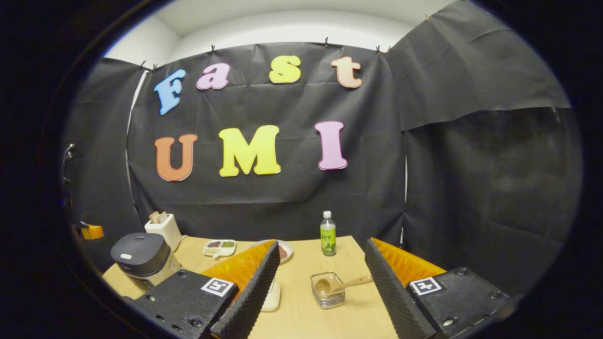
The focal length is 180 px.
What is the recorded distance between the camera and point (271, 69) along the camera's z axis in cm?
89.3

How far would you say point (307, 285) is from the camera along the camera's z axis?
1.443 feet

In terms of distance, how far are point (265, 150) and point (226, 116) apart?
12.86 inches

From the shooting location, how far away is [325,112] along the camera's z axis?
94.2cm

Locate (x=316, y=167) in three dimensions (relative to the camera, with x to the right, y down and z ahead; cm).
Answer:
(8.0, -1.2, 93.7)

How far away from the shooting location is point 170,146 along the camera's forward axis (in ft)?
2.728

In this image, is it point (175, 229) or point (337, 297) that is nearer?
point (337, 297)

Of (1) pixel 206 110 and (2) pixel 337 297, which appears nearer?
(2) pixel 337 297

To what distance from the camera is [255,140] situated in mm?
932

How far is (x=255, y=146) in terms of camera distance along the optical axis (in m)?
0.932

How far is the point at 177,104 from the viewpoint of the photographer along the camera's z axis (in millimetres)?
823

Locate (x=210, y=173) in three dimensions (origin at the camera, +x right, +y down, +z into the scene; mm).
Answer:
(-513, 22, 890)

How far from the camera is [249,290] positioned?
0.229 ft

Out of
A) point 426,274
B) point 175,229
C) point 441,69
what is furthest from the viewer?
point 175,229

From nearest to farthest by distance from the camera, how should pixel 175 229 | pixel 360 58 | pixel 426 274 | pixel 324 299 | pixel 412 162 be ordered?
pixel 426 274
pixel 324 299
pixel 175 229
pixel 412 162
pixel 360 58

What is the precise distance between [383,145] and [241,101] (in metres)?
0.864

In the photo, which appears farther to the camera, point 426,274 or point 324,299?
point 324,299

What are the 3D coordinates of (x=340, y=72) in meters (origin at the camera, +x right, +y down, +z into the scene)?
(0.230, -0.698, 0.927)

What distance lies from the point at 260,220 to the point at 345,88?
1008 mm

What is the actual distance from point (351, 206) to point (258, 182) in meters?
0.537

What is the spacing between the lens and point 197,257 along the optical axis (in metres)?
0.576

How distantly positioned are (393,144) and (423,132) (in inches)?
8.29

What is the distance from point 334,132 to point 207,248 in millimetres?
937
